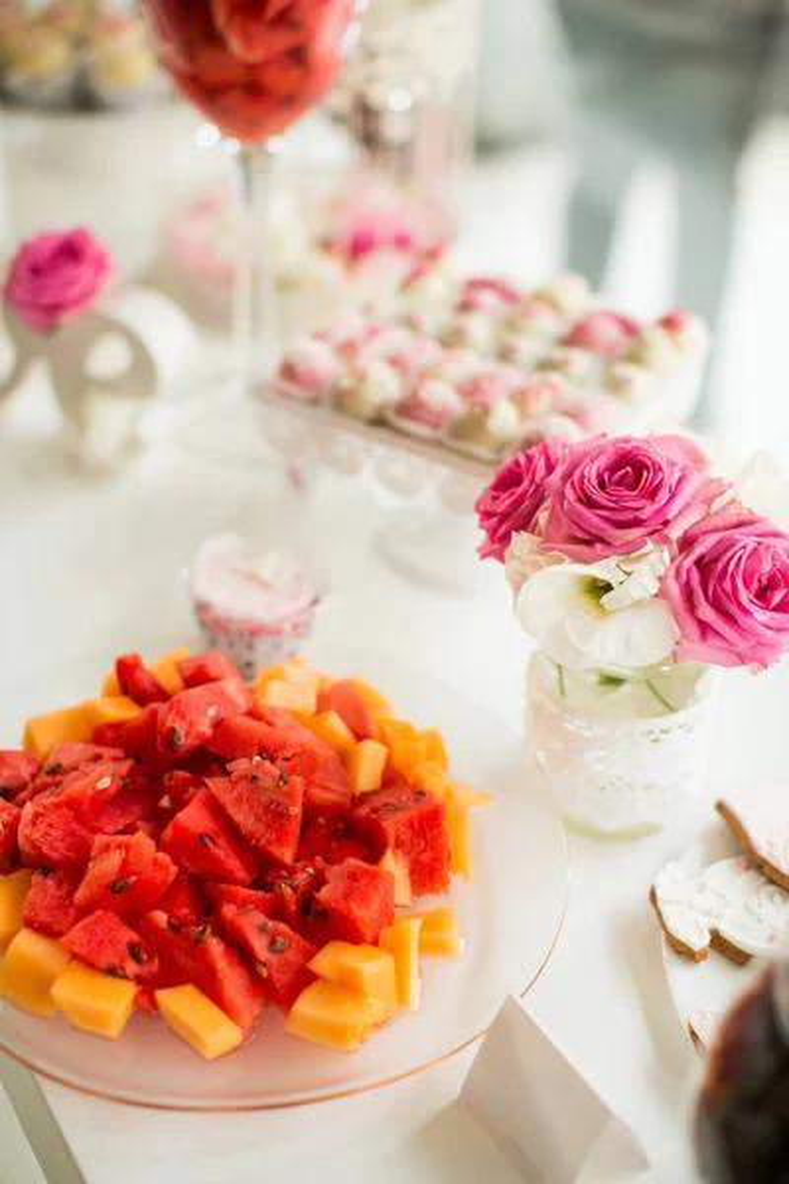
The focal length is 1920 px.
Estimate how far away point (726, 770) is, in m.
0.923
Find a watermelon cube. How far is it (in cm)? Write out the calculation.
Position in the image: (206, 967)
Edges: (143, 918), (261, 1009)
Size in pixels = √((261 − 143)² + (1009 − 918)²) = 149 px
True size ≈ 5.6 cm
Distance from the camera = focal length × true size ÷ size in pixels = 1920 × 5.6 ÷ 149 = 72.2 cm
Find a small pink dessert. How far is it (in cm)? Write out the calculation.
Position in the image: (251, 602)
Edges: (200, 549), (296, 652)
Size in pixels = √((296 − 200)² + (652 − 549)²) = 141 px
True size ≈ 6.9 cm
Distance from the camera = focal length × true size ÷ size in pixels = 1920 × 6.9 ÷ 141 = 94.0 cm
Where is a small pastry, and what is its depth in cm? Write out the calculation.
Position in the image: (427, 409)
Edges: (391, 423), (458, 395)
Size in pixels = √((458 − 391)² + (423 − 395)²) = 73 px
True size ≈ 3.7 cm
Distance from the camera = focal length × true size ÷ size in pixels = 1920 × 3.7 ÷ 73 = 97.3 cm
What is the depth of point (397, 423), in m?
0.997
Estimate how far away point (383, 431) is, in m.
1.002
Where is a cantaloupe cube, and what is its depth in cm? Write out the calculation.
Position in the image: (334, 1015)
Edges: (288, 1015), (383, 1017)
Size in pixels = √((383 − 288)² + (1017 − 1015)²) = 95 px
True size ≈ 3.5 cm
Distance from the camera = focal length × true size ÷ size in pixels = 1920 × 3.5 ÷ 95 = 70.7 cm
